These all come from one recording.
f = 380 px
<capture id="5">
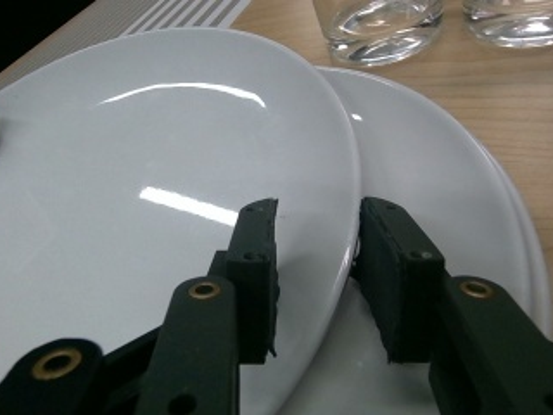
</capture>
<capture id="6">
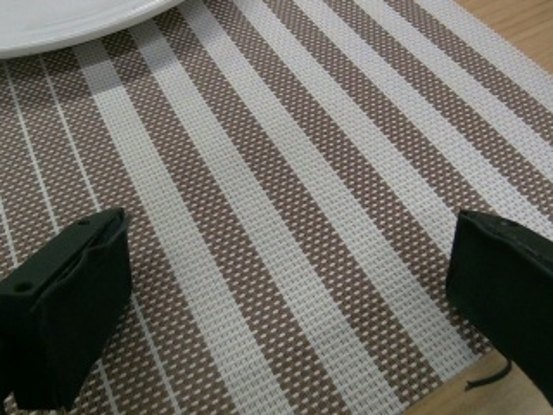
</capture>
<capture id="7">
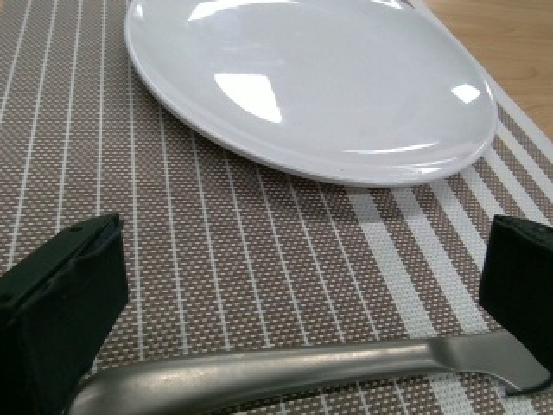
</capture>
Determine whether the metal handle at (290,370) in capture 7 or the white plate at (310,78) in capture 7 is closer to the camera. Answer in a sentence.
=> That's the metal handle.
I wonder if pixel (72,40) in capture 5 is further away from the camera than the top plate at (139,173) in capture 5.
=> yes
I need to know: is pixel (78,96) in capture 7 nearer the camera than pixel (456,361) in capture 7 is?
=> no
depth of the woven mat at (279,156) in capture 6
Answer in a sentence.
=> I'd estimate 120 millimeters.
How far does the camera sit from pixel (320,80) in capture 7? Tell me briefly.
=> Approximately 211 millimeters.
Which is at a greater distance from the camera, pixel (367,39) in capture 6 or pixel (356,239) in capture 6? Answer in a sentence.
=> The more distant is pixel (367,39) in capture 6.
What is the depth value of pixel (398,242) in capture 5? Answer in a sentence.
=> The depth is 73 millimeters.
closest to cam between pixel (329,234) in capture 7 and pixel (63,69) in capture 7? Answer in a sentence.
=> It looks like pixel (329,234) in capture 7 is nearer.
